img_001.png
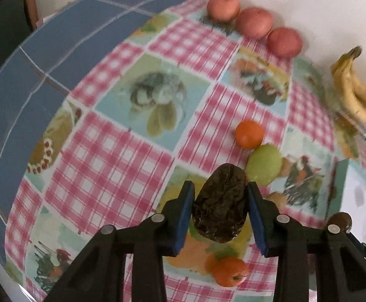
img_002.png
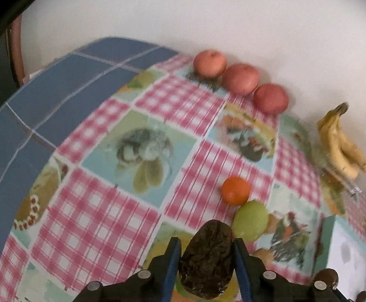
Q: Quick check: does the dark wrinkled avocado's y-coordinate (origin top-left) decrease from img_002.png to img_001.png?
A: Yes.
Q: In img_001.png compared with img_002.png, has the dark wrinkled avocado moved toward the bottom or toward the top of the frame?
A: Toward the top.
